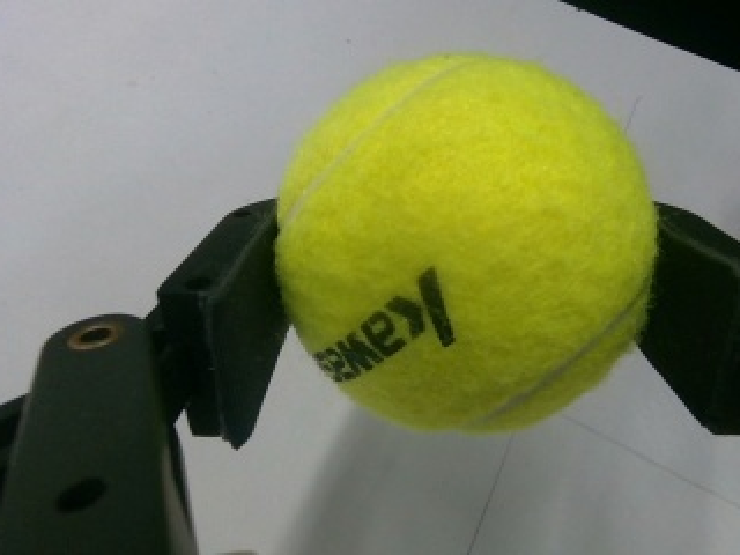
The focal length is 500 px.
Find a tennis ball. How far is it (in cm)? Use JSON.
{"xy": [465, 206], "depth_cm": 7.3}
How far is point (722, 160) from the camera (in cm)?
25.6
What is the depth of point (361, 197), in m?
0.077
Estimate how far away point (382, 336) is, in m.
0.084
